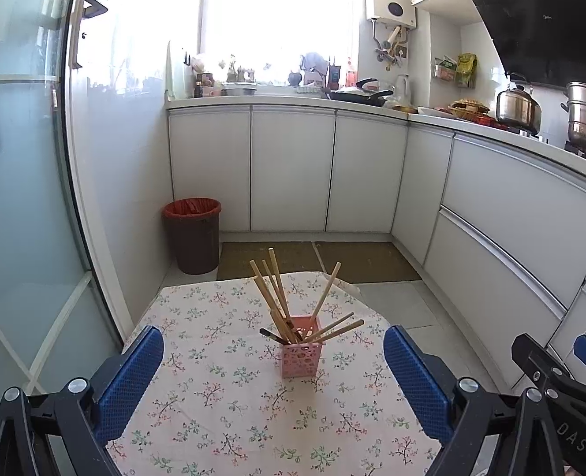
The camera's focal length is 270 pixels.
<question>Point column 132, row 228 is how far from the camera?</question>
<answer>about 32.4 inches</answer>
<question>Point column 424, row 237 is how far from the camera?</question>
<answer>about 47.2 inches</answer>
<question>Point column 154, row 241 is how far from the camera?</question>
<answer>about 41.3 inches</answer>
